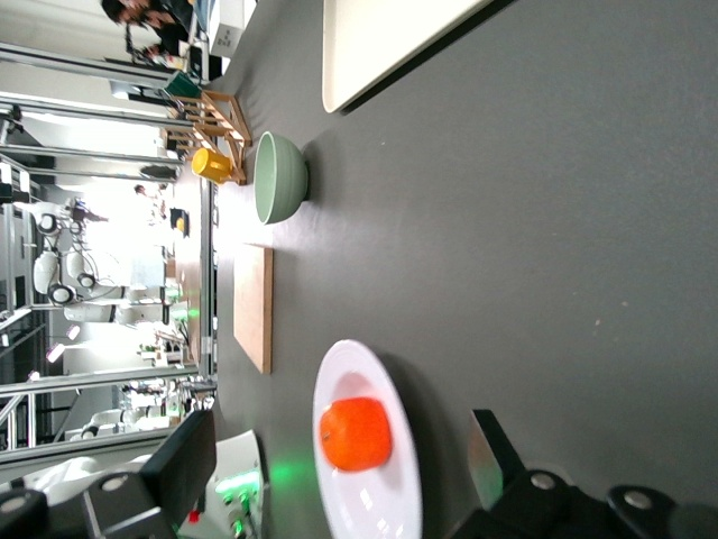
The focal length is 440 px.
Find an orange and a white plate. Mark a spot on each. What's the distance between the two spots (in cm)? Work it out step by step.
Orange: at (355, 432), depth ≈ 38.2 cm
White plate: at (370, 504), depth ≈ 41.9 cm
Offset across the image ≈ 8.5 cm
Depth offset = 41.9 − 38.2 = 3.7 cm
Straight-line distance = √(offset across the image² + depth offset²) = √(8.5² + 3.7²) = 9.3 cm
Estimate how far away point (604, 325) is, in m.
0.219
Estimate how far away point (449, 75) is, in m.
0.330
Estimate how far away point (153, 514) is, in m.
0.090
